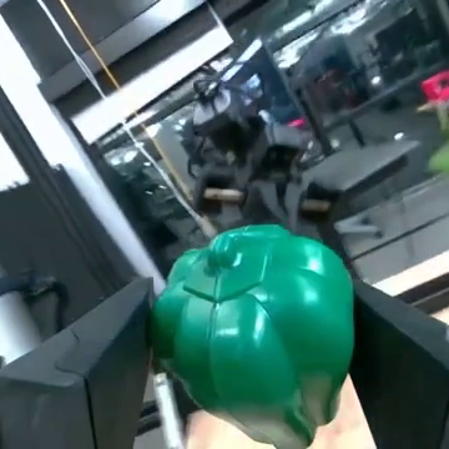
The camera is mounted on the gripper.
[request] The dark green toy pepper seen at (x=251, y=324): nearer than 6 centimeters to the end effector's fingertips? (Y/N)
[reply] Y.
